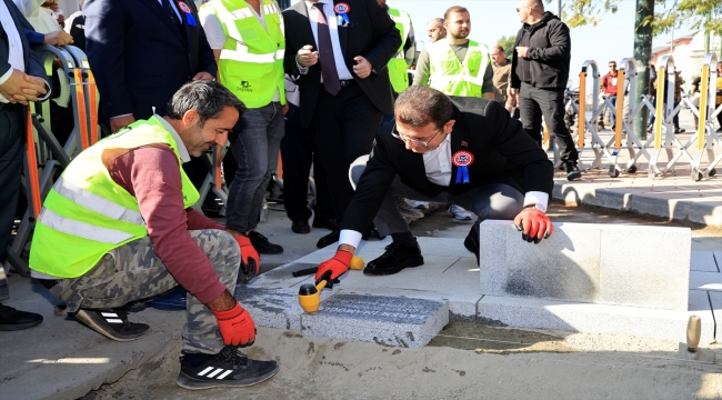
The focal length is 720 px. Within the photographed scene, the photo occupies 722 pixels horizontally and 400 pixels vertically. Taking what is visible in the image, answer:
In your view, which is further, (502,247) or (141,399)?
(502,247)

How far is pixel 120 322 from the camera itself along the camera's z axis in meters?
3.33

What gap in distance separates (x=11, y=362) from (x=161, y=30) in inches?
80.4

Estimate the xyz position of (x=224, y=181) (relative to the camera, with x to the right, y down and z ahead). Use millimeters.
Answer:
(-1176, -158, 6227)

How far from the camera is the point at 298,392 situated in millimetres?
3055

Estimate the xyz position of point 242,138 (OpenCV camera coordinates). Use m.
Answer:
(-0.79, -0.41, 4.79)

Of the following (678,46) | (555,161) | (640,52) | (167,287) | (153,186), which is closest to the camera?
(153,186)

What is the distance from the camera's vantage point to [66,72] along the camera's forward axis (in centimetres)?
457

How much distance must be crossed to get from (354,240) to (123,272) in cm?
124

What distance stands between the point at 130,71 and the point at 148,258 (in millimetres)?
1497

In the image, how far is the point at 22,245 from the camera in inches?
174

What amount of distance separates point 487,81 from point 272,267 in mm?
2935

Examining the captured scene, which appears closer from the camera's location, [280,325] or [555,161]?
[280,325]

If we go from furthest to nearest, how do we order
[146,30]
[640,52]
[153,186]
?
[640,52] → [146,30] → [153,186]

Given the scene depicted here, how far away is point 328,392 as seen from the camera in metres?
3.04

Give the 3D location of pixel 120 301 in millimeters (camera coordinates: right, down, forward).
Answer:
(-1060, 448, 3174)

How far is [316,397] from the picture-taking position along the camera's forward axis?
3000mm

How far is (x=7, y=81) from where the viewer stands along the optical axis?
11.4 feet

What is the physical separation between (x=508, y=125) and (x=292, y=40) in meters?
1.96

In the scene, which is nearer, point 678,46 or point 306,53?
point 306,53

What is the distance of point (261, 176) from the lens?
484 cm

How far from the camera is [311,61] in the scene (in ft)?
16.0

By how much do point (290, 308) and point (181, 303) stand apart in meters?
0.64
